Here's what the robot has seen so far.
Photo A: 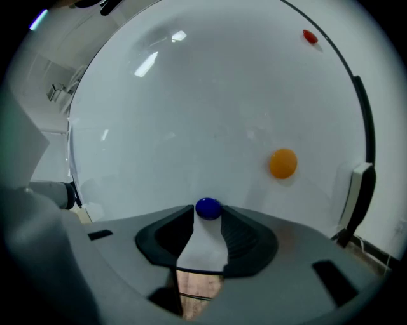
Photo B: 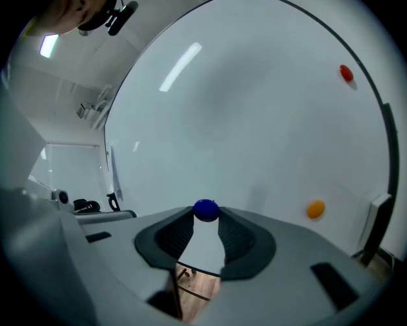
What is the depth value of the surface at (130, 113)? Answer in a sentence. That's 11.6 inches.
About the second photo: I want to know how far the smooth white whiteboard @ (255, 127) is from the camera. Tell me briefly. About 4.8 inches.
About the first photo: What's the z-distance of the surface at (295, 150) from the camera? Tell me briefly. Looks like 3.3 inches.
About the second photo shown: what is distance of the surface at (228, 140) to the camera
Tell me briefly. Estimated at 5.7 inches.
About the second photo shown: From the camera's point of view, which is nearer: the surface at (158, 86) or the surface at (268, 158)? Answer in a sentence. The surface at (268, 158) is nearer.
